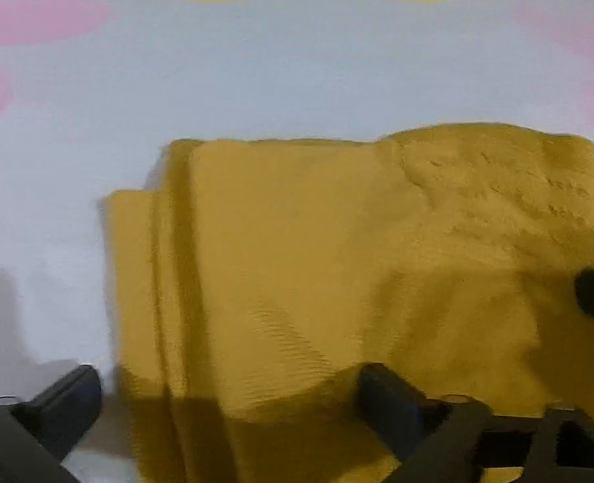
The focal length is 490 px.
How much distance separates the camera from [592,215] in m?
0.174

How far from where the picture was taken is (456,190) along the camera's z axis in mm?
174

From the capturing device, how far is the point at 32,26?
23.0 centimetres

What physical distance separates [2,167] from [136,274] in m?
0.082

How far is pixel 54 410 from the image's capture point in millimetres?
105

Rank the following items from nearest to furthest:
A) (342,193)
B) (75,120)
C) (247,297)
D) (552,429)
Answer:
(552,429)
(247,297)
(342,193)
(75,120)

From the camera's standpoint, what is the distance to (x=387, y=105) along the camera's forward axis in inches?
9.39

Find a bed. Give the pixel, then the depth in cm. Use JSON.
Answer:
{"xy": [237, 86], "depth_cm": 22.5}

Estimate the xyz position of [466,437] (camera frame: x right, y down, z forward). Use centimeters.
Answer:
(3.3, 3.6, 8.4)

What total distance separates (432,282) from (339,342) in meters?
0.040

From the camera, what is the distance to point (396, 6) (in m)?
0.300

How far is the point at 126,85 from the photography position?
0.214 meters

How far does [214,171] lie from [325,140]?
73 millimetres

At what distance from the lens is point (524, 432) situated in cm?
8.6

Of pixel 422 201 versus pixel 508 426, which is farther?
pixel 422 201

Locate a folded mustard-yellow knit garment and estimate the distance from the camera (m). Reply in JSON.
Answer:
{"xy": [369, 297], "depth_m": 0.151}

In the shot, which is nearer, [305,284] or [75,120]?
[305,284]

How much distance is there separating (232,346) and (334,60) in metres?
0.175

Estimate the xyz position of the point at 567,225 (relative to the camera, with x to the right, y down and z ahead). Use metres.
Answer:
(0.106, -0.008, 0.172)
